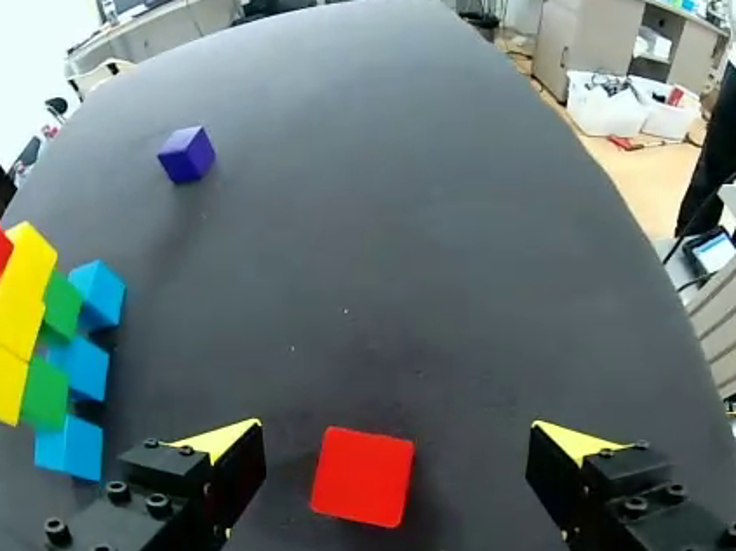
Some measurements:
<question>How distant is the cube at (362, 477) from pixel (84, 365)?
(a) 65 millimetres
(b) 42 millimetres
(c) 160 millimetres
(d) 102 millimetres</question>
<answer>c</answer>
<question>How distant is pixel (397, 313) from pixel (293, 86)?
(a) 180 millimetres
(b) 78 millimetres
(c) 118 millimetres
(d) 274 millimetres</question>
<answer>d</answer>
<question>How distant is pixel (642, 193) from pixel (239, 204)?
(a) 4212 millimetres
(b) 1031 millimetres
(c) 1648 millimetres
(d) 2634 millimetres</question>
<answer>c</answer>
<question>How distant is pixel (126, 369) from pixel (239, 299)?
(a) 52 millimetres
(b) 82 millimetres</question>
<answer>b</answer>
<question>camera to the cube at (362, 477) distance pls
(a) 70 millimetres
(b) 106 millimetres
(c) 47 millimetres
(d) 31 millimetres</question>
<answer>b</answer>
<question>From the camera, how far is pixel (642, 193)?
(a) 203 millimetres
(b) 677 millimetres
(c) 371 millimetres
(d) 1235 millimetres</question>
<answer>d</answer>
